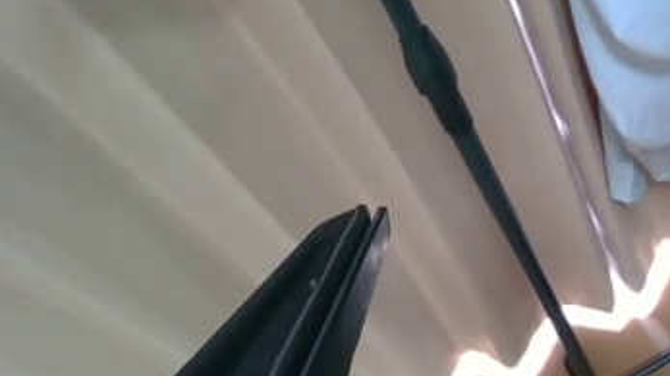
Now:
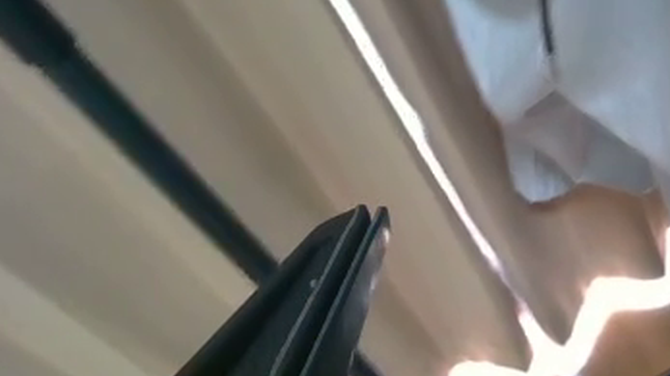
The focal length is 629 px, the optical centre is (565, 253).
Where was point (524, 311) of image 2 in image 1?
[612, 266]
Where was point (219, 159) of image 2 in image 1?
[433, 154]
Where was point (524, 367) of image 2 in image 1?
[608, 309]
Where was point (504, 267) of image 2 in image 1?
[604, 231]
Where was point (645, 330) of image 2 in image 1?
out of view
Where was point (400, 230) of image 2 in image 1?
[537, 203]
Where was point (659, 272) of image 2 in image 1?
out of view
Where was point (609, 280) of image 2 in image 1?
out of view
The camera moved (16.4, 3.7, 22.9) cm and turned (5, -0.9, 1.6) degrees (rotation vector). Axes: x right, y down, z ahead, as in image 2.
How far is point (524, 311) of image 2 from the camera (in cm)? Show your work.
In image 1: (612, 266)
Lens distortion: small
Without the rotation = (612, 266) rotated by (-5, 0.9, -1.6) degrees = (623, 320)
Parallax in x = 623 − 524 = 99 px
Pixels from centre = 623 − 565 = 58 px
Depth = (focal length × move right − pixels from centre × move ahead) ÷ parallax = (629 × 16.4 − 58 × 22.9) ÷ 99 = (10315.6 − 1328.2) ÷ 99 = 8987.4 ÷ 99 = 90.8 cm
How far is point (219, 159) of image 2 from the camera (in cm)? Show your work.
In image 1: (433, 154)
Lens distortion: small
Without the rotation = (433, 154) rotated by (-5, 0.9, -1.6) degrees = (443, 213)
Parallax in x = 443 − 219 = 224 px
Pixels from centre = 443 − 565 = -122 px
Depth = (focal length × move right − pixels from centre × move ahead) ÷ parallax = (629 × 16.4 − (-122) × 22.9) ÷ 224 = (10315.6 − (-2793.8)) ÷ 224 = 13109.4 ÷ 224 = 58.5 cm
